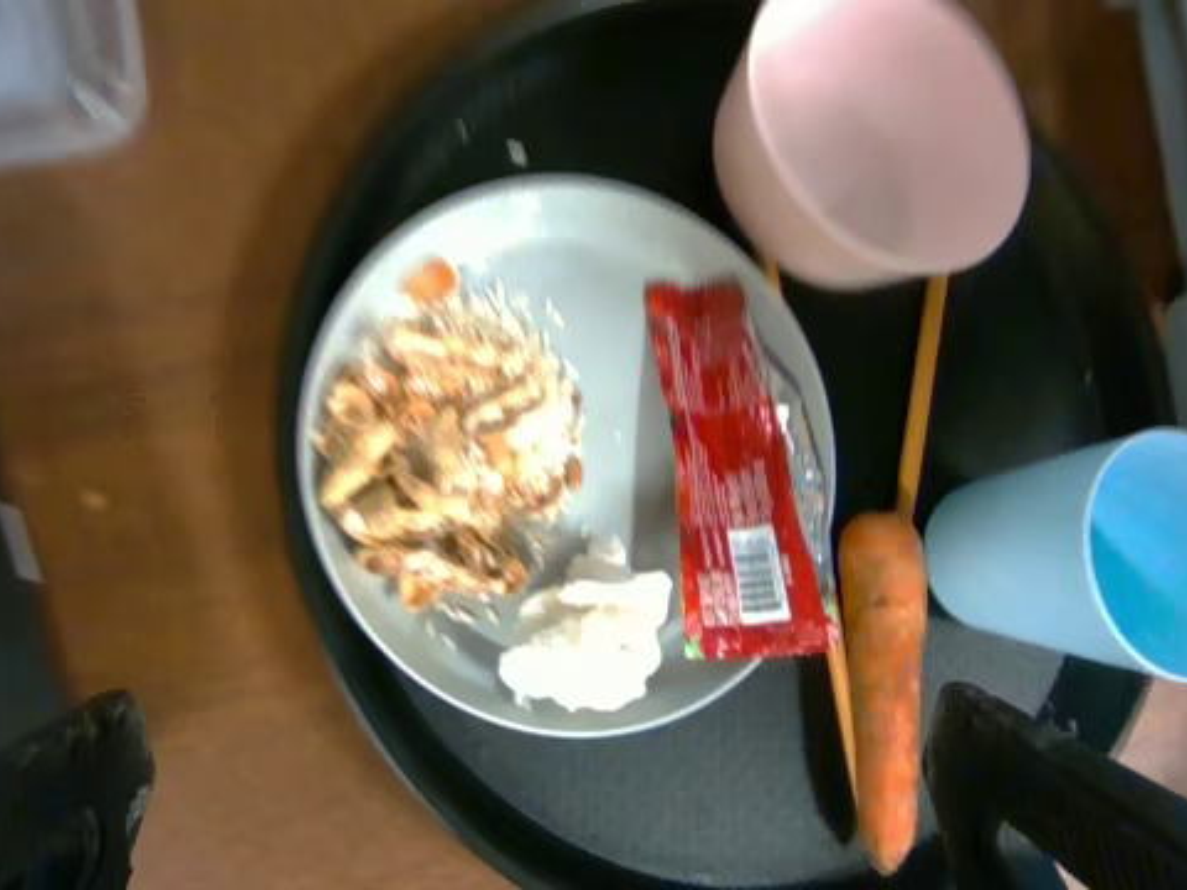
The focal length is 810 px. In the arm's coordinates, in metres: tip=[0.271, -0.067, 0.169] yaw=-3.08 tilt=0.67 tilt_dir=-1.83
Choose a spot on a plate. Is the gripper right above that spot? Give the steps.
Plate: at (572, 236)
Spot straight below the gripper: (416, 640)
Gap right in the image ≈ 0.052 m
Gap up in the image ≈ 0.143 m
Image right, in the arm's axes = (cos(yaw), sin(yaw)) = (cos(-3.08), sin(-3.08)) = (-0.998, -0.062)
Image up, in the arm's axes = (-sin(yaw), cos(yaw)) = (0.062, -0.998)
Move = gap right * image right + gap up * image up = 0.052 * (-0.998, -0.062) + 0.143 * (0.062, -0.998) = (-0.043, -0.146) m
Goal = tip + move = (0.271, -0.067) + (-0.043, -0.146) = (0.228, -0.213) m
Distance to move = sqrt((-0.043)^2 + (-0.146)^2) = 0.152 m
Lined up (within 0.02 m)? 0.152 >= 0.02, so no
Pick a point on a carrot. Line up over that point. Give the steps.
Carrot: at (879, 559)
Spot straight below the gripper: (416, 640)
Gap right in the image ≈ 0.162 m
Gap up in the image ≈ 0.027 m
Image right, in the arm's axes = (cos(yaw), sin(yaw)) = (cos(-3.08), sin(-3.08)) = (-0.998, -0.062)
Image up, in the arm's axes = (-sin(yaw), cos(yaw)) = (0.062, -0.998)
Move = gap right * image right + gap up * image up = 0.162 * (-0.998, -0.062) + 0.027 * (0.062, -0.998) = (-0.160, -0.037) m
Goal = tip + move = (0.271, -0.067) + (-0.160, -0.037) = (0.111, -0.104) m
Distance to move = sqrt((-0.160)^2 + (-0.037)^2) = 0.164 m
Already lined up (within 0.02 m)? 0.164 >= 0.02, so no
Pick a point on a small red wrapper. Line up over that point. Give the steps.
Small red wrapper: at (748, 569)
Spot straight below the gripper: (416, 640)
Gap right in the image ≈ 0.113 m
Gap up in the image ≈ 0.023 m
Image right, in the arm's axes = (cos(yaw), sin(yaw)) = (cos(-3.08), sin(-3.08)) = (-0.998, -0.062)
Image up, in the arm's axes = (-sin(yaw), cos(yaw)) = (0.062, -0.998)
Move = gap right * image right + gap up * image up = 0.113 * (-0.998, -0.062) + 0.023 * (0.062, -0.998) = (-0.111, -0.030) m
Goal = tip + move = (0.271, -0.067) + (-0.111, -0.030) = (0.160, -0.097) m
Distance to move = sqrt((-0.111)^2 + (-0.030)^2) = 0.115 m
Already lined up (within 0.02 m)? 0.115 >= 0.02, so no
